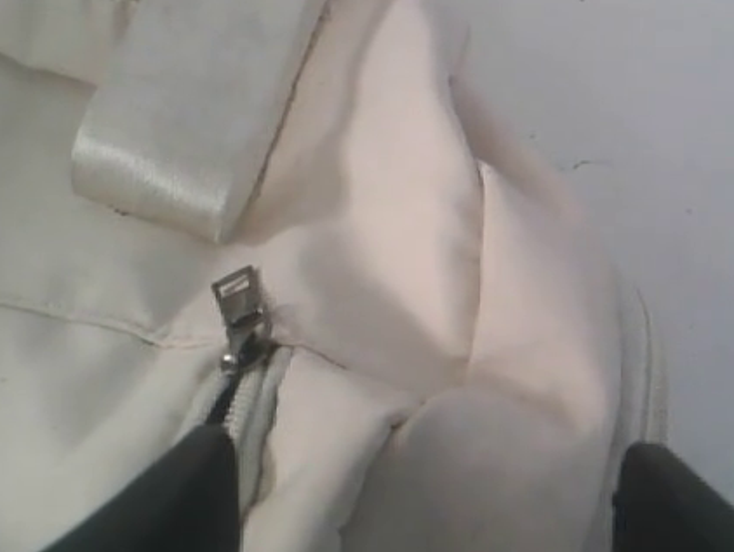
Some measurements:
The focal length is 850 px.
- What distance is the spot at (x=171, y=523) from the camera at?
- 3.7 inches
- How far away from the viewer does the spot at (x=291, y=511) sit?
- 6.2 inches
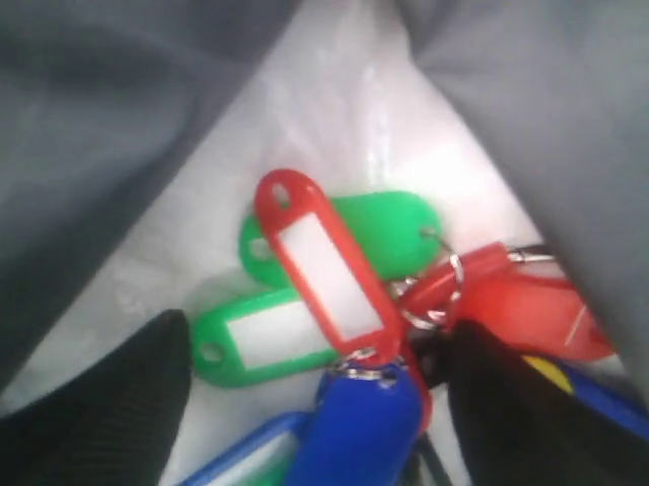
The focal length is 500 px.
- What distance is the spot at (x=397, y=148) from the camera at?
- 4.4 inches
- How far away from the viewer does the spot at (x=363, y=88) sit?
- 4.3 inches
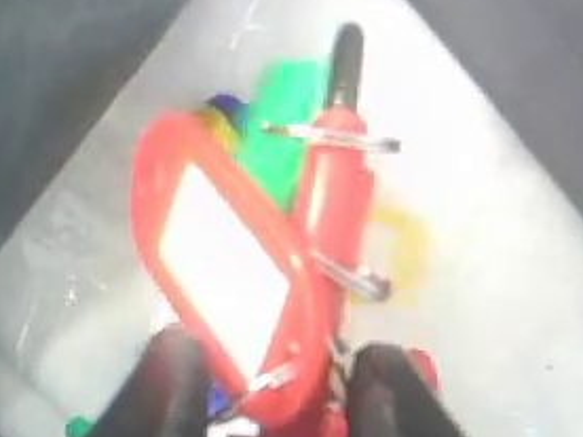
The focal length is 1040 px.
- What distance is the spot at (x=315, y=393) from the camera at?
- 4.0 inches
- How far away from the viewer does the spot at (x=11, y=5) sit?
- 7.4 inches
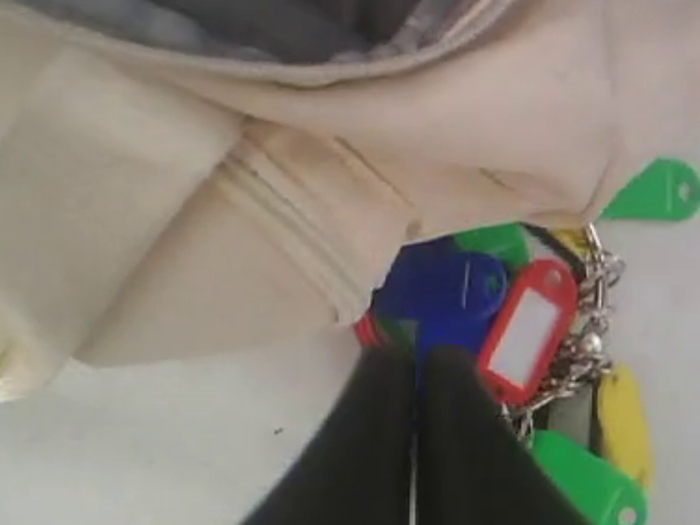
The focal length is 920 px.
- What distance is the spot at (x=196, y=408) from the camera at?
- 11.8 inches
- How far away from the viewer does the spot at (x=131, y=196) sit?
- 7.4 inches
